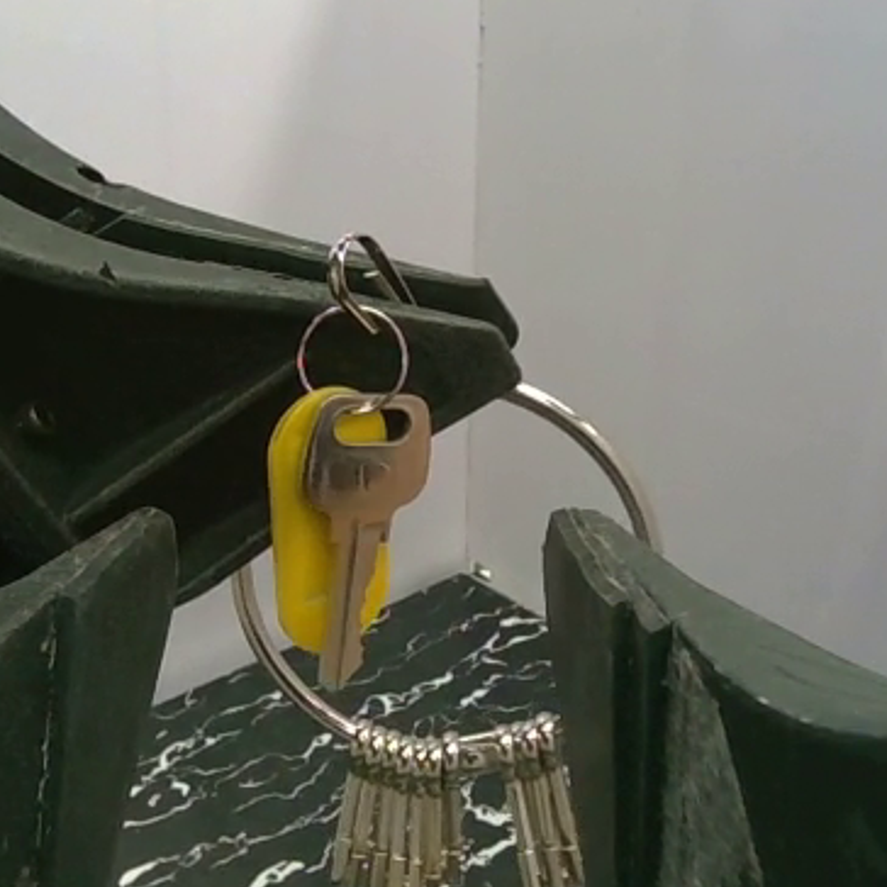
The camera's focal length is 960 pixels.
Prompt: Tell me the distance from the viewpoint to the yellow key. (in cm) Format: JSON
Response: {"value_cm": 16.3}

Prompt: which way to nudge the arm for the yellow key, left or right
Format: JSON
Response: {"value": "left"}

